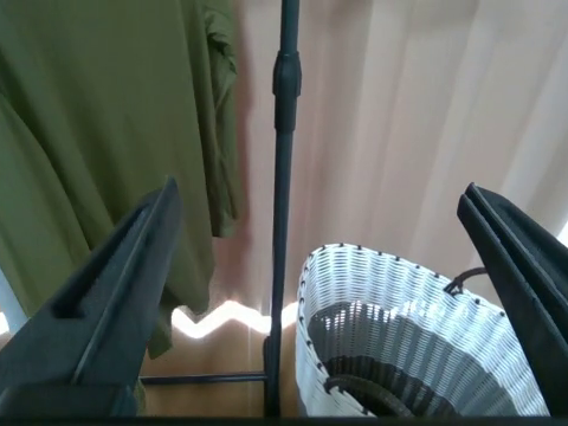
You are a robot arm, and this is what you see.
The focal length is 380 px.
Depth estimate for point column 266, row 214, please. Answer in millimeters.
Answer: 927 mm.
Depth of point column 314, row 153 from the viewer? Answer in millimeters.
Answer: 838 mm.
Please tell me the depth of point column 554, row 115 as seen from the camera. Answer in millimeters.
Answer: 803 mm.
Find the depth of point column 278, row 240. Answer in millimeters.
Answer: 628 mm.
